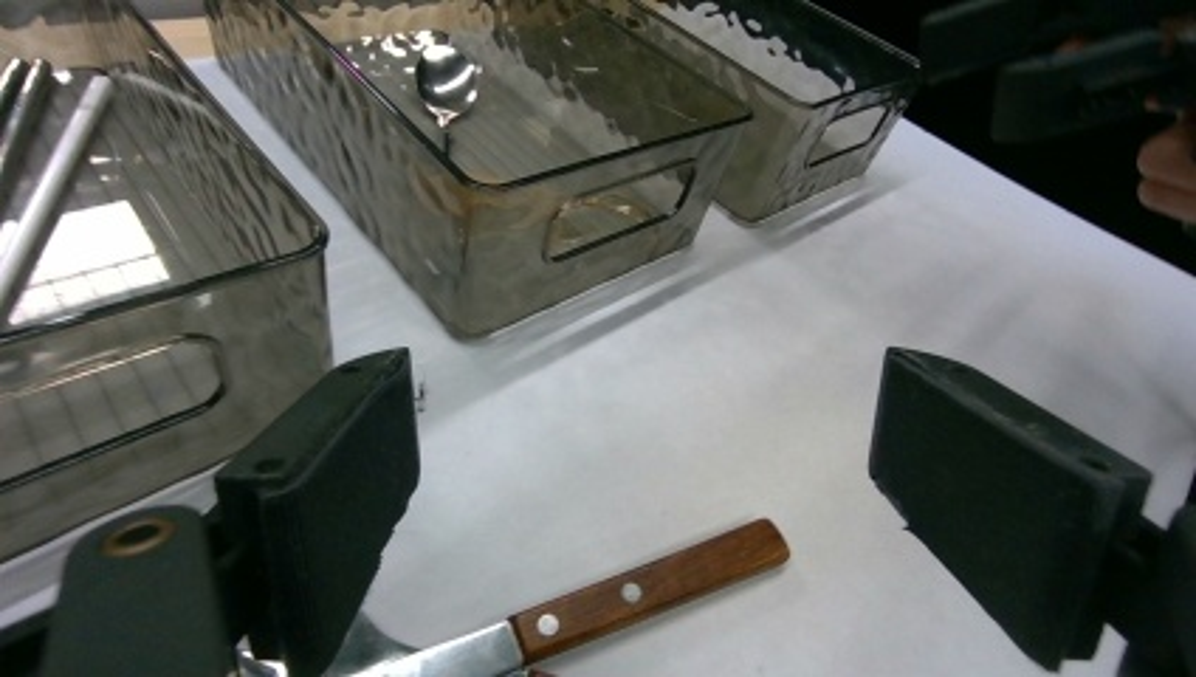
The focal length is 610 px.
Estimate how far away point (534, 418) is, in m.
0.23
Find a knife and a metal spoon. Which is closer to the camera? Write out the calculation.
Knife: pixel (590, 613), depth ≈ 17.7 cm
Metal spoon: pixel (447, 69), depth ≈ 34.9 cm
Compare the depths: 17.7 < 34.9
Closer to the camera: knife
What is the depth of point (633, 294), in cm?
29.1
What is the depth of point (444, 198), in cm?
20.8
